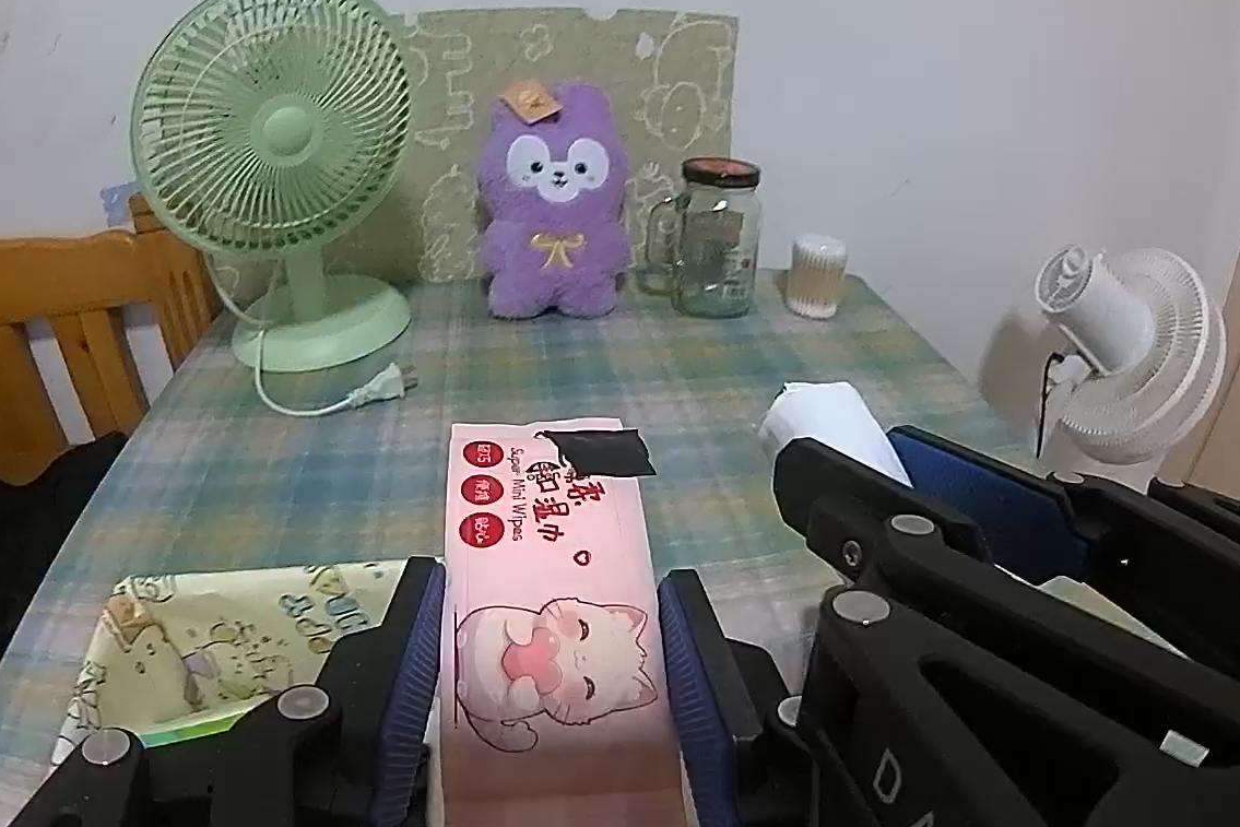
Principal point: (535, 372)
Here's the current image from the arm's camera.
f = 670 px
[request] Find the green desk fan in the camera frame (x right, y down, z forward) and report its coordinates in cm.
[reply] (-18.4, -20.5, 39.7)
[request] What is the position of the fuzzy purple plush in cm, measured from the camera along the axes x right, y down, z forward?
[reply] (0.6, -20.3, 57.3)
